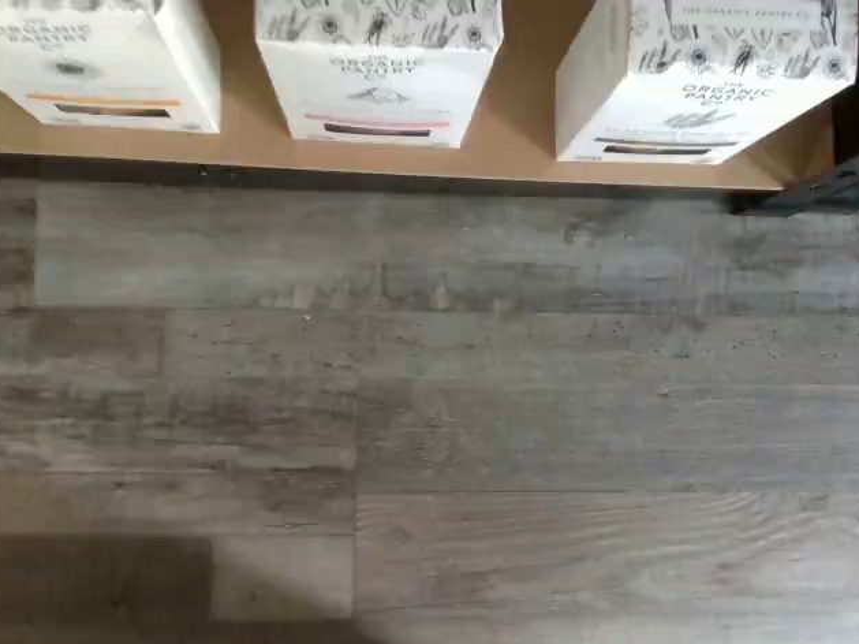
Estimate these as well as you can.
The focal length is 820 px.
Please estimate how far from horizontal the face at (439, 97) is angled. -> 90 deg
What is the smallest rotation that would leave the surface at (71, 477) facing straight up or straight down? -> 0 deg
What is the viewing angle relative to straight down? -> 6 deg
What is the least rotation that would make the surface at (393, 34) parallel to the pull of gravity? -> 76 deg
